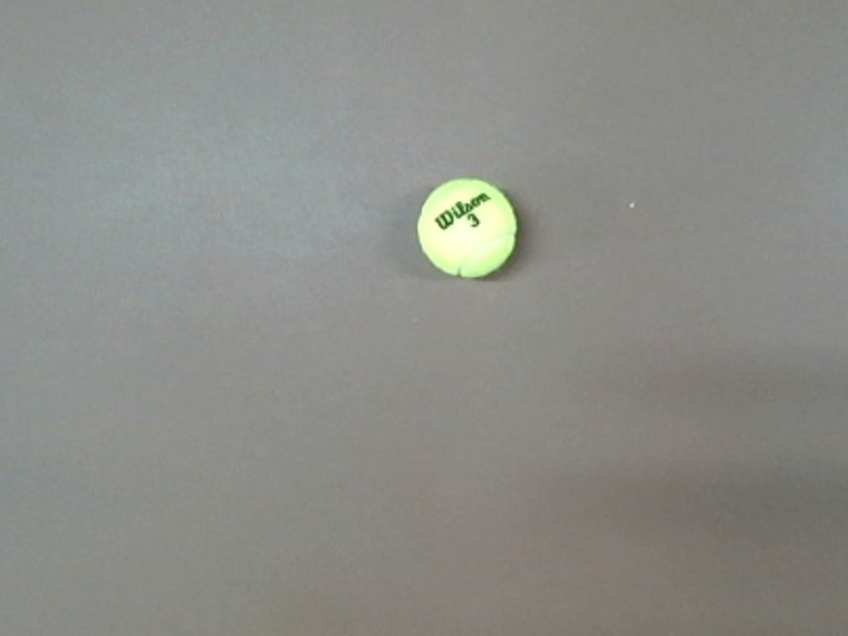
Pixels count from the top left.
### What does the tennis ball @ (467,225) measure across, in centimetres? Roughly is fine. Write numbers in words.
seven centimetres

